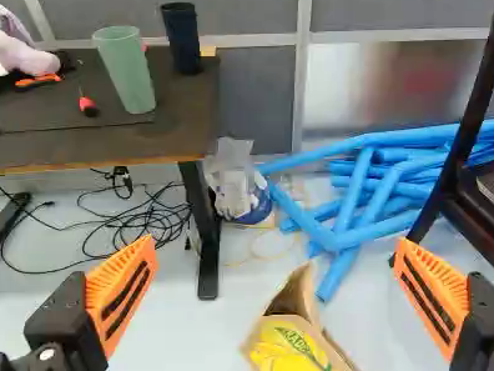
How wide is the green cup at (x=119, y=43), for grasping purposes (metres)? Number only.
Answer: 0.075
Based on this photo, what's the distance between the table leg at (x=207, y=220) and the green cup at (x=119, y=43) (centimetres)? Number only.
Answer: 58.2
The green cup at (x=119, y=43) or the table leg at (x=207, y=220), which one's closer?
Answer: green cup
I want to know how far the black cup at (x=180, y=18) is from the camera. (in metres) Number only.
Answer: 0.711
